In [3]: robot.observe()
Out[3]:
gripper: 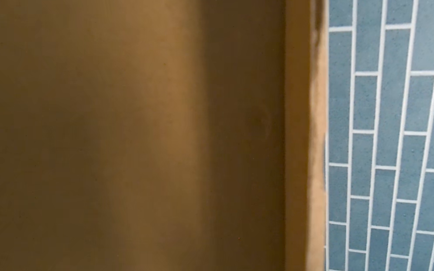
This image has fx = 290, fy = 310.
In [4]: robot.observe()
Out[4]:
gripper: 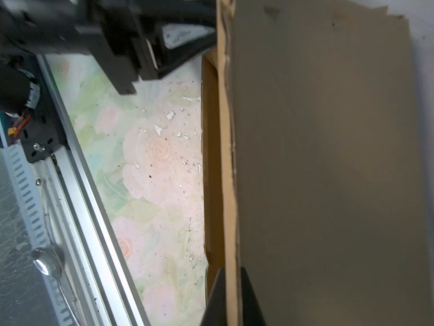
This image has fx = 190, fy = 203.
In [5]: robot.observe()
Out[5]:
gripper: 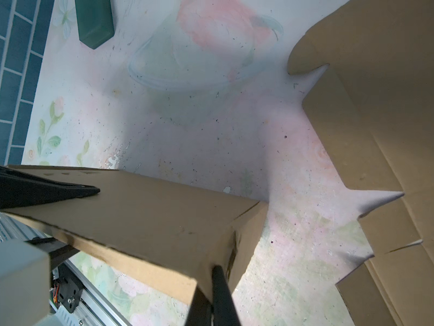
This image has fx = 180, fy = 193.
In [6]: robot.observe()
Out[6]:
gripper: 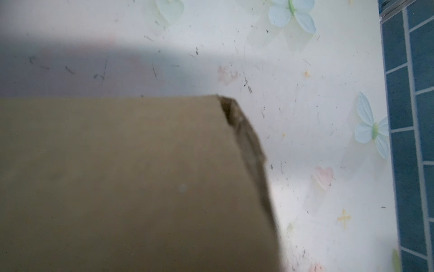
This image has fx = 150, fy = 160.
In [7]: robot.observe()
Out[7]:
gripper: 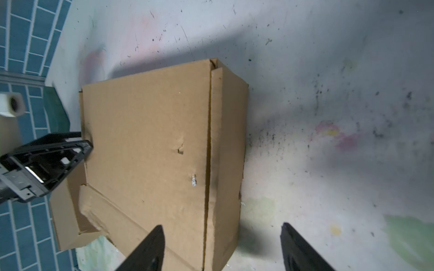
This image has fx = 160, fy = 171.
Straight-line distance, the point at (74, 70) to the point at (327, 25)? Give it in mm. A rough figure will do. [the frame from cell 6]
369
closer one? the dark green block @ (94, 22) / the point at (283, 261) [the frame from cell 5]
point at (283, 261)
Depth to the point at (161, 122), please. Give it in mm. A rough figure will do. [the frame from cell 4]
267
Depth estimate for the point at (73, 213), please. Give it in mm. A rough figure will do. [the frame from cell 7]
361
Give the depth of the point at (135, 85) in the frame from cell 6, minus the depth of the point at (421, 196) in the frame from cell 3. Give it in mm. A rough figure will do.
-285
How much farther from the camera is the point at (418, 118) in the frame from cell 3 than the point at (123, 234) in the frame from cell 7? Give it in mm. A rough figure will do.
207
